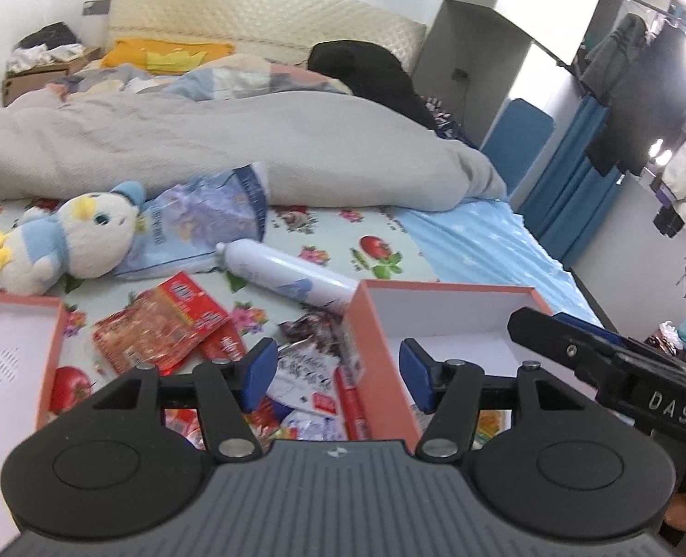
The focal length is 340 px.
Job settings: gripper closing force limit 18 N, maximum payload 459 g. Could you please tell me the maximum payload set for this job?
459 g

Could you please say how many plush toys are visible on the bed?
There is one plush toy visible, on the left side of the bed.

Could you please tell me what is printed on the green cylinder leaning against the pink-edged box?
The cylinder leaning against the box is actually white, with a bluish design printed on it.

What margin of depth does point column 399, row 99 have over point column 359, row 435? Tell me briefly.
29.9 in, approximately.

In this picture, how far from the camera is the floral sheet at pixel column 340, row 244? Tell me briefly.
That's 25.4 in.

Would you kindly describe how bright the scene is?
The scene is brightly and fairly evenly lit, so most things are easy to see.

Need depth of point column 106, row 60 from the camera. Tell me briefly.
The camera is 40.4 in from point column 106, row 60.

